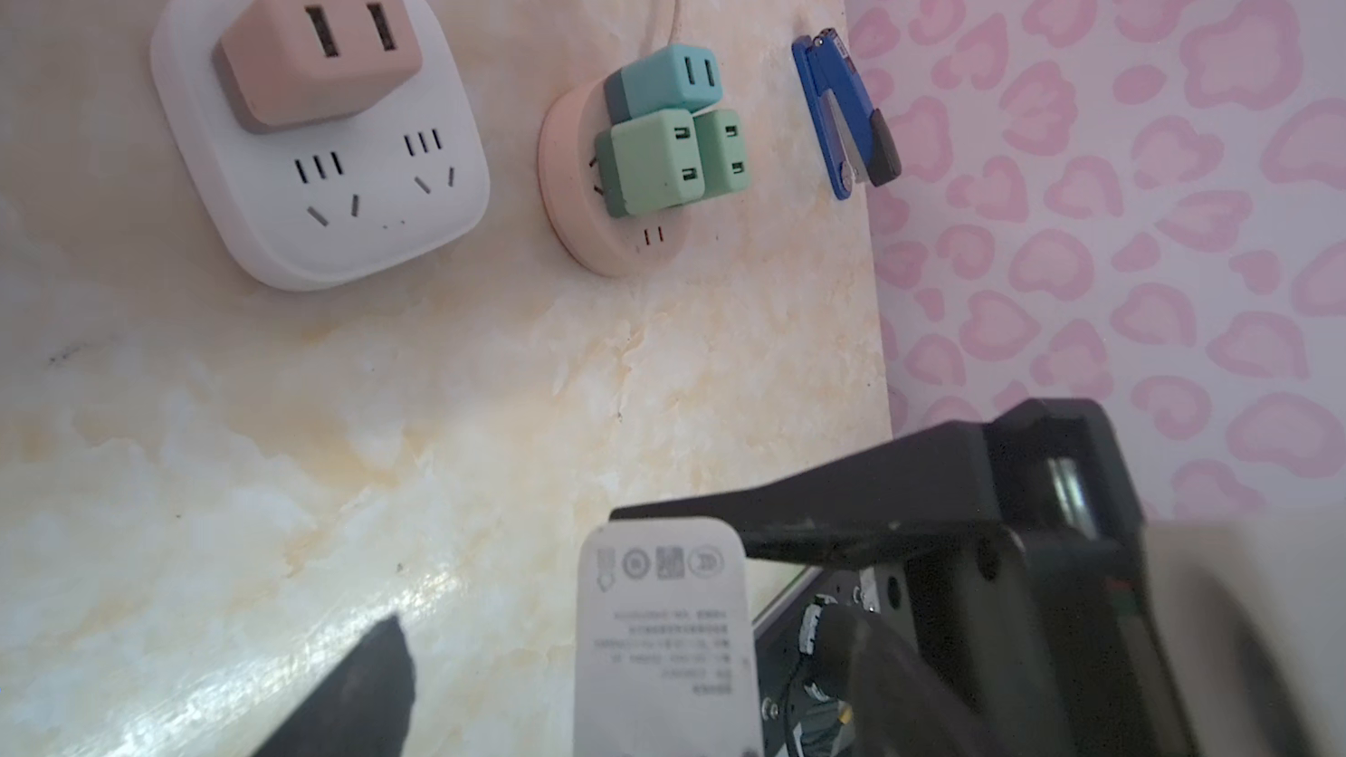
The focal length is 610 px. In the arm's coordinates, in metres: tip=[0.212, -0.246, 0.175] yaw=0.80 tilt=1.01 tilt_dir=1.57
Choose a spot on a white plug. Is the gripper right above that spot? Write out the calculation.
White plug: pixel (663, 691)
Going straight down, the gripper lands at: (237, 533)
Offset right in the image ≈ 0.014 m
Offset up in the image ≈ -0.009 m
Image right, in the arm's axes = (cos(yaw), sin(yaw)) = (cos(0.80), sin(0.80)) = (0.697, 0.717)
Image up, in the arm's axes = (-sin(yaw), cos(yaw)) = (-0.717, 0.697)
Move = offset right · image right + offset up · image up = 0.014 · (0.697, 0.717) + (-0.009) · (-0.717, 0.697) = (0.016, 0.004) m
Target = tip + move = (0.212, -0.246) + (0.016, 0.004) = (0.228, -0.242) m
Length of the move = √(0.016² + 0.004²) = 0.016 m
Lined up (within 0.02 m)? 0.016 < 0.02, so yes
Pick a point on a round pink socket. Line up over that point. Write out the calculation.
Round pink socket: pixel (576, 182)
Going straight down, the gripper lands at: (237, 533)
Offset right in the image ≈ 0.125 m
Offset up in the image ≈ 0.141 m
Image right, in the arm's axes = (cos(yaw), sin(yaw)) = (cos(0.80), sin(0.80)) = (0.697, 0.717)
Image up, in the arm's axes = (-sin(yaw), cos(yaw)) = (-0.717, 0.697)
Move = offset right · image right + offset up · image up = 0.125 · (0.697, 0.717) + 0.141 · (-0.717, 0.697) = (-0.014, 0.188) m
Target = tip + move = (0.212, -0.246) + (-0.014, 0.188) = (0.198, -0.058) m
Length of the move = √((-0.014)² + 0.188²) = 0.189 m
Lined up before the move (within 0.02 m)? 0.189 ≥ 0.02, so no
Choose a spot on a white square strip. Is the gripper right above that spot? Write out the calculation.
White square strip: pixel (320, 142)
Going straight down, the gripper lands at: (237, 533)
Offset right in the image ≈ 0.005 m
Offset up in the image ≈ 0.120 m
Image right, in the arm's axes = (cos(yaw), sin(yaw)) = (cos(0.80), sin(0.80)) = (0.697, 0.717)
Image up, in the arm's axes = (-sin(yaw), cos(yaw)) = (-0.717, 0.697)
Move = offset right · image right + offset up · image up = 0.005 · (0.697, 0.717) + 0.120 · (-0.717, 0.697) = (-0.083, 0.087) m
Target = tip + move = (0.212, -0.246) + (-0.083, 0.087) = (0.129, -0.159) m
Length of the move = √((-0.083)² + 0.087²) = 0.120 m
Lined up (within 0.02 m)? 0.120 ≥ 0.02, so no
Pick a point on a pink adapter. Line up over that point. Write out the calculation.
Pink adapter: pixel (320, 47)
Going straight down, the gripper lands at: (237, 533)
Offset right in the image ≈ -0.015 m, after correcting for the viewing angle (in raw pixels, the point is right of the landing spot)
Offset up in the image ≈ 0.126 m
Image right, in the arm's axes = (cos(yaw), sin(yaw)) = (cos(0.80), sin(0.80)) = (0.697, 0.717)
Image up, in the arm's axes = (-sin(yaw), cos(yaw)) = (-0.717, 0.697)
Move = offset right · image right + offset up · image up = -0.015 · (0.697, 0.717) + 0.126 · (-0.717, 0.697) = (-0.101, 0.077) m
Target = tip + move = (0.212, -0.246) + (-0.101, 0.077) = (0.111, -0.169) m
Length of the move = √((-0.101)² + 0.077²) = 0.127 m
Lined up before the move (within 0.02 m)? 0.127 ≥ 0.02, so no
